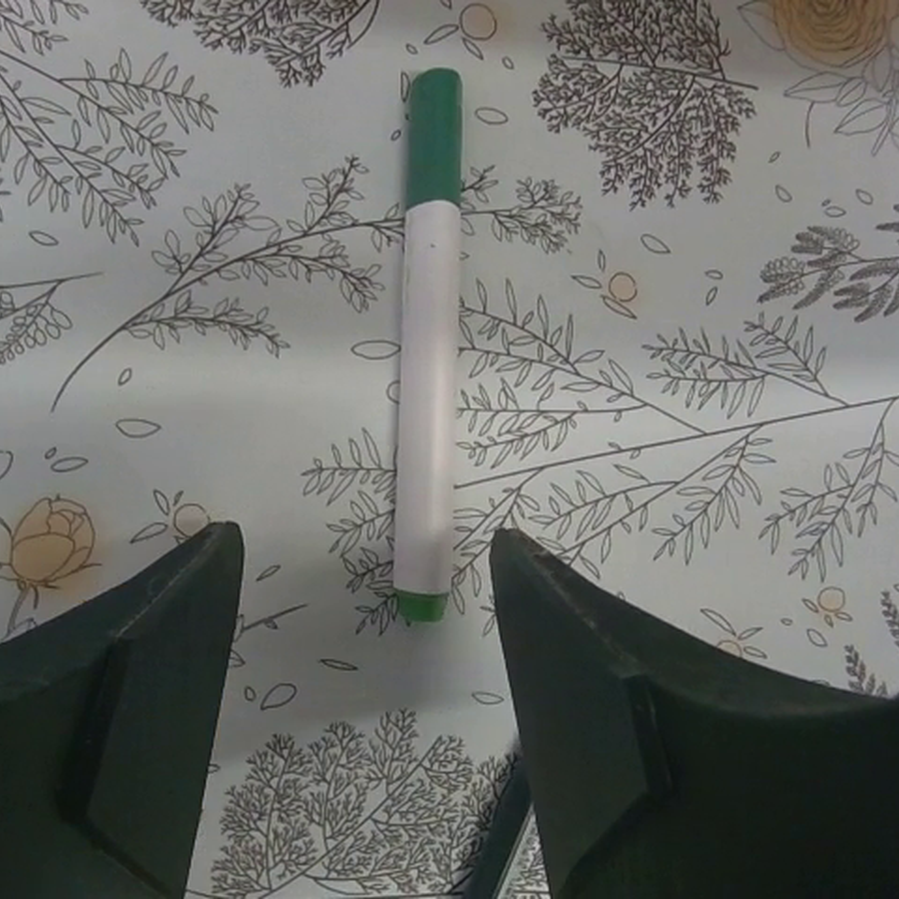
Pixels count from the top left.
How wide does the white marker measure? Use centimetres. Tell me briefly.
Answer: Somewhere near 1.3 cm.
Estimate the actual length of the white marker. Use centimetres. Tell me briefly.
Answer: 12.5 cm or so.
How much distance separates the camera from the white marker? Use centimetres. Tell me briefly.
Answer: Approximately 16.6 cm.
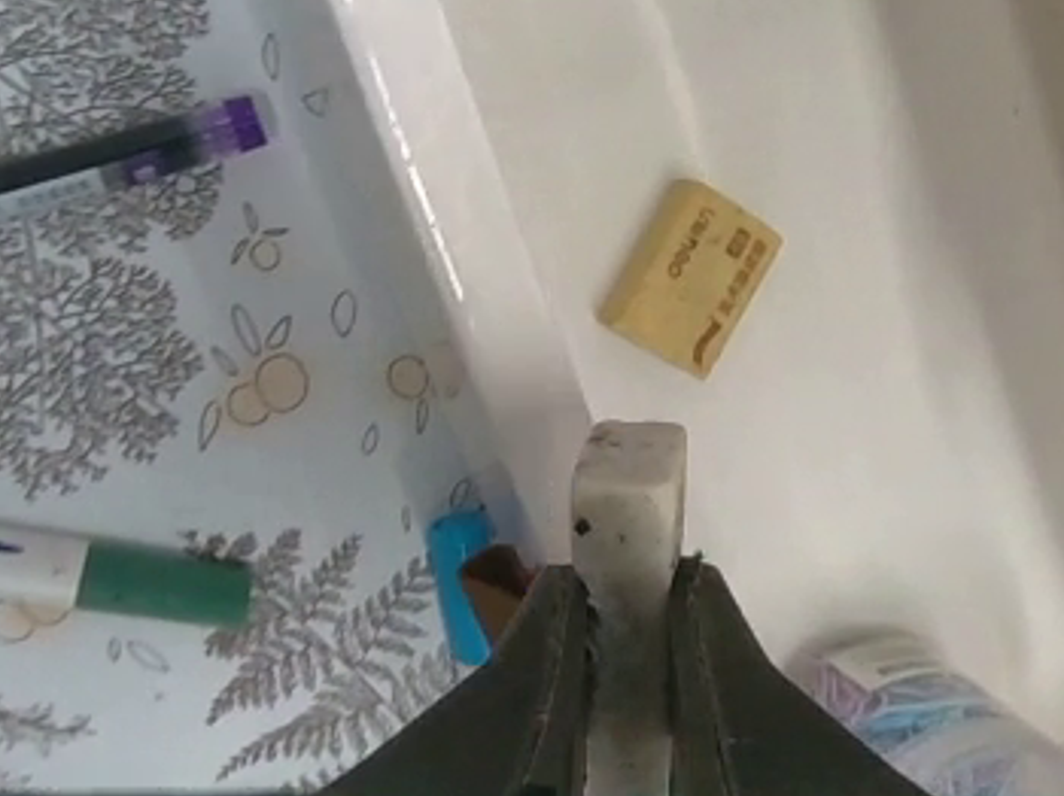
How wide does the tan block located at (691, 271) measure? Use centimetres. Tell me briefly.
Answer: Somewhere near 2.5 cm.
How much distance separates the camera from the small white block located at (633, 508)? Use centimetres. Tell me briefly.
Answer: Approximately 13.4 cm.
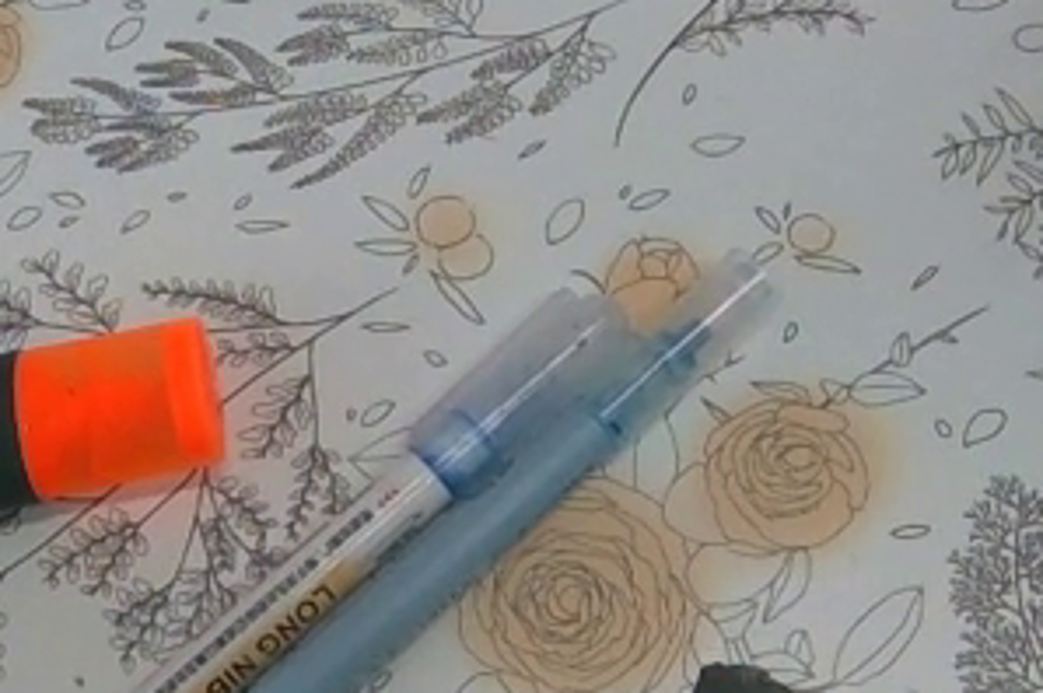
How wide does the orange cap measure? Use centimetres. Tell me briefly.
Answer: Somewhere near 3.3 cm.
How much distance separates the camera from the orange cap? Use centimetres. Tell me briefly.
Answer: Approximately 22.9 cm.
